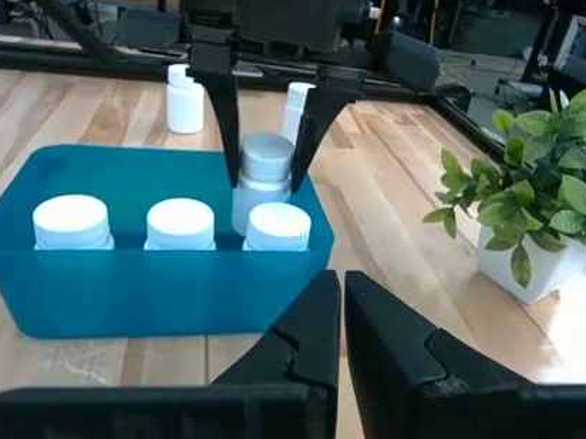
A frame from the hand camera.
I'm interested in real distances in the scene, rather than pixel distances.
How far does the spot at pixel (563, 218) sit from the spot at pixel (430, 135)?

381 mm

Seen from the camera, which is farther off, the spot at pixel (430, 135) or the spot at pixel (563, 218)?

the spot at pixel (430, 135)

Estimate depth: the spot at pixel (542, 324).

327 mm

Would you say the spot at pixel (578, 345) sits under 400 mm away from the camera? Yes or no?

yes

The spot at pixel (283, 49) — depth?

270 mm

